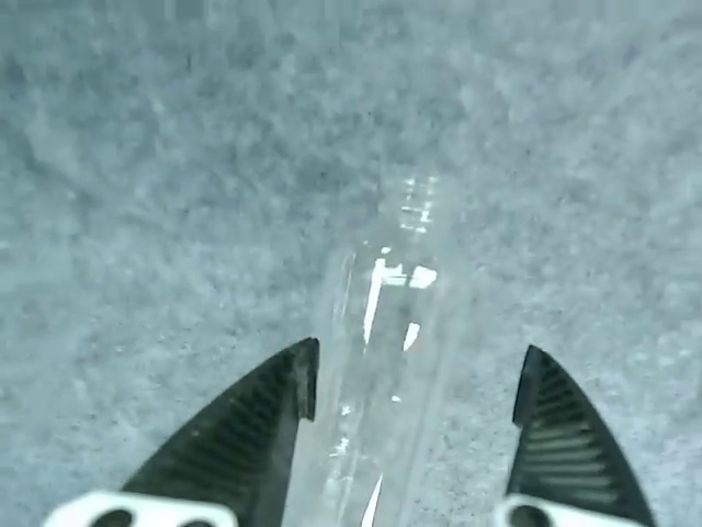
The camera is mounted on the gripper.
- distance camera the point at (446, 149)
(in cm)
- It's 14.8 cm away.
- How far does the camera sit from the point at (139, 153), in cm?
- The point at (139, 153) sits about 14.7 cm away.
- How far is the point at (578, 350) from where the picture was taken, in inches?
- I'd estimate 6.8 in.
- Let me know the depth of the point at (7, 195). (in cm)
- The depth is 15.0 cm.
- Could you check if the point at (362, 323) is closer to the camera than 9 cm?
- No.
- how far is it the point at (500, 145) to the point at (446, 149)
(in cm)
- About 1.6 cm.
